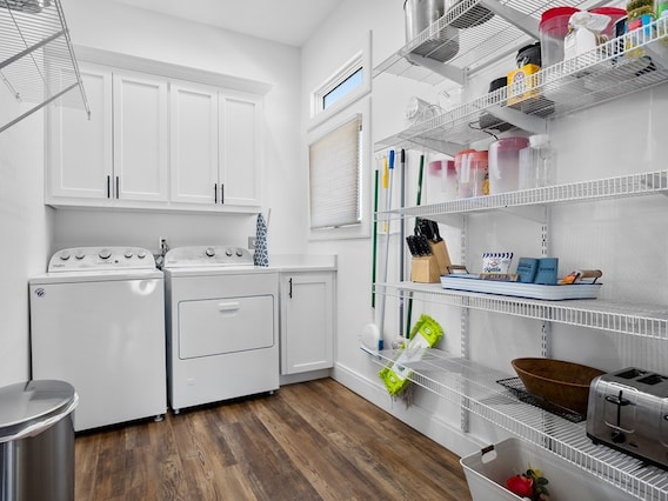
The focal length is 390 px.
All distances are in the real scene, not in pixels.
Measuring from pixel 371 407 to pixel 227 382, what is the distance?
37.4 inches

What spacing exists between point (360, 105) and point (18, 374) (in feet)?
8.25

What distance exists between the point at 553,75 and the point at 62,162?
2.70m

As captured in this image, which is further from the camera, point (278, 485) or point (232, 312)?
point (232, 312)

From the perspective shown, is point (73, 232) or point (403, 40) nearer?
point (403, 40)

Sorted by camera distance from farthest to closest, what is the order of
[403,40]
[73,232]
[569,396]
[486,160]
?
[73,232] → [403,40] → [486,160] → [569,396]

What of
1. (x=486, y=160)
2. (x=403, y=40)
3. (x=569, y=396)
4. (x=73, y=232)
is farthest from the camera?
(x=73, y=232)

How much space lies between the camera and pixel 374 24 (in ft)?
8.39

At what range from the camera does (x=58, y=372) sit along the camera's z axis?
80.7 inches

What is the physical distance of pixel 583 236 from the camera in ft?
4.66

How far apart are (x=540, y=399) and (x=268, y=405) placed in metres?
1.72

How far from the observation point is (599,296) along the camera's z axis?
1.37m

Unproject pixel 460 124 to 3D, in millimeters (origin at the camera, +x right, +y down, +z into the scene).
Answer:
(523, -525, 1631)

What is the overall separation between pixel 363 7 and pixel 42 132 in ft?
7.36

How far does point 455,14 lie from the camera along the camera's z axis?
1.43m

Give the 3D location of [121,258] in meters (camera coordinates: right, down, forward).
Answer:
(-1.50, 0.05, 2.68)

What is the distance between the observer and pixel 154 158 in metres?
2.71

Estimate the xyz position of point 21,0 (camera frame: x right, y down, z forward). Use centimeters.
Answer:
(-86, -69, 103)

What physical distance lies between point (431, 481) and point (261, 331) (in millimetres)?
1407

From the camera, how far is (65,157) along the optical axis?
2.44 m

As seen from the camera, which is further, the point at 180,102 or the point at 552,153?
the point at 180,102

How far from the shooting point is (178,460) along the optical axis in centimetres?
186

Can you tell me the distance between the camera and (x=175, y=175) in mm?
2766
